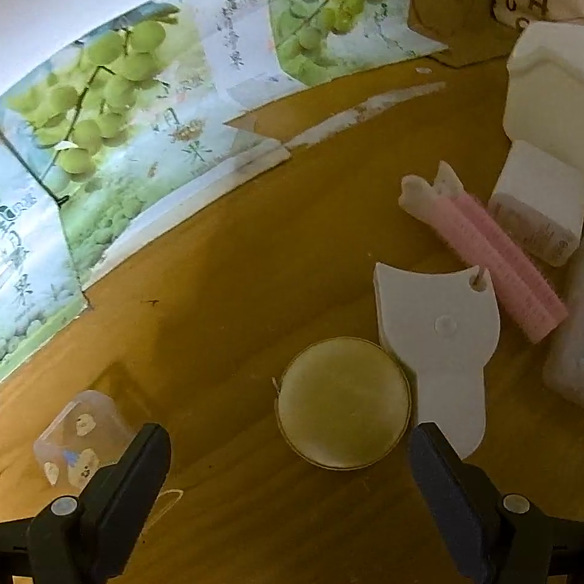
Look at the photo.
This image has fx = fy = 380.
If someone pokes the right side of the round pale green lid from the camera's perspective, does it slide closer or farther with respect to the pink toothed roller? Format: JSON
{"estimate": "farther"}
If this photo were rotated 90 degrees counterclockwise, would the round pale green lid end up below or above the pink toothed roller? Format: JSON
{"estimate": "below"}
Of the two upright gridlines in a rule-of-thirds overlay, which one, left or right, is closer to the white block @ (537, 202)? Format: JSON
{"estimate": "right"}
